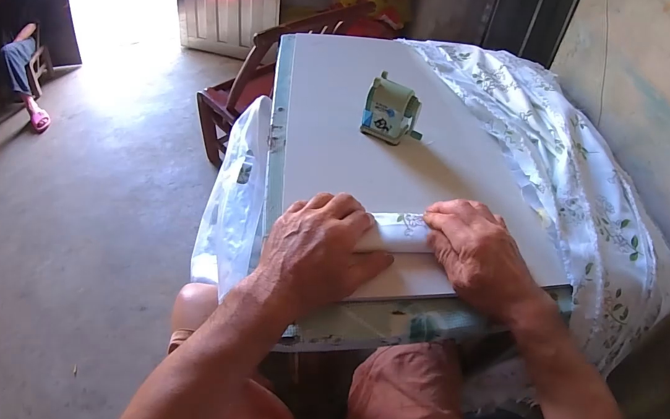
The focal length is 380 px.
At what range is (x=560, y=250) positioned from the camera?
0.410 metres

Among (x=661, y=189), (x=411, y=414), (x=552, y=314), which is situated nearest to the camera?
(x=552, y=314)

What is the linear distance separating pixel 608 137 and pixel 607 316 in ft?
1.632

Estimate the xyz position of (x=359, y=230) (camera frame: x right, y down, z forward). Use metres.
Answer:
(0.023, 0.020, 0.357)

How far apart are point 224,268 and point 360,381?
0.307 metres

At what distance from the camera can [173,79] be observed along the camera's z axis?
1.677 m

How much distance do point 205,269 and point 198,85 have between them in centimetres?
129.5

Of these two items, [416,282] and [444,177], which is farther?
[444,177]

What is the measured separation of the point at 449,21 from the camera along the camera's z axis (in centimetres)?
164.2

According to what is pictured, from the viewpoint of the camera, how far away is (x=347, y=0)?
1.657 m

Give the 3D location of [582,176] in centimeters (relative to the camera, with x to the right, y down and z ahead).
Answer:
(35.5, -5.2, 46.4)

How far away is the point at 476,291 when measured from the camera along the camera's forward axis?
33.8 cm

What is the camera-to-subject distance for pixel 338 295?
347mm

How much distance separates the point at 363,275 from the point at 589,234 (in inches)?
11.83

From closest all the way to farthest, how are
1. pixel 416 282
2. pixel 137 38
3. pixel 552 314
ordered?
1. pixel 552 314
2. pixel 416 282
3. pixel 137 38

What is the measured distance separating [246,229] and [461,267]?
0.305 meters

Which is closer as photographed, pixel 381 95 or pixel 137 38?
pixel 381 95

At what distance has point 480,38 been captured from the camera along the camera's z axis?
1634 millimetres

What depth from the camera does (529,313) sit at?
308mm

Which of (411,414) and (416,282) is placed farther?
(411,414)

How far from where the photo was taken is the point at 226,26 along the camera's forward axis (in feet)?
5.472

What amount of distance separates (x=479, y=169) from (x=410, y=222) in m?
0.218

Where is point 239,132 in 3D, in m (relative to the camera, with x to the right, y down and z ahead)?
(-0.172, -0.138, 0.656)
